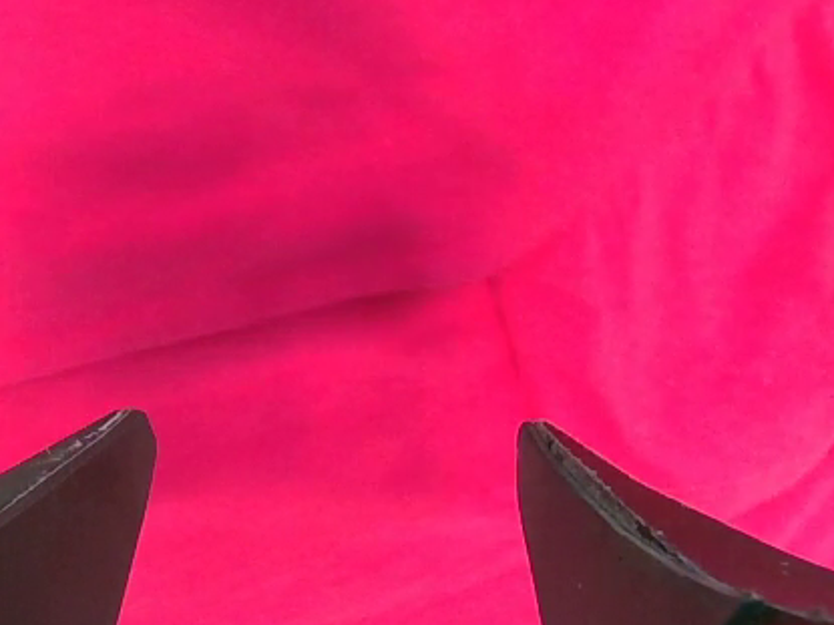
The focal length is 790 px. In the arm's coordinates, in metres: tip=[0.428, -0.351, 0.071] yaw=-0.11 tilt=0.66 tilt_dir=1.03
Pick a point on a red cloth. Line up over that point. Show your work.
Red cloth: pixel (350, 165)
Where the gripper would land: (278, 359)
Error right in the image ≈ 0.017 m
Error up in the image ≈ 0.046 m
Image right, in the arm's axes = (cos(yaw), sin(yaw)) = (cos(-0.11), sin(-0.11)) = (0.994, -0.110)
Image up, in the arm's axes = (-sin(yaw), cos(yaw)) = (0.110, 0.994)
Move = error right × image right + error up × image up = 0.017 × (0.994, -0.110) + 0.046 × (0.110, 0.994) = (0.022, 0.044) m
New position = tip + move = (0.428, -0.351) + (0.022, 0.044) = (0.450, -0.307) m
Length of the move = √(0.022² + 0.044²) = 0.049 m
Lined up before the move (within 0.02 m)? 0.049 ≥ 0.02, so no
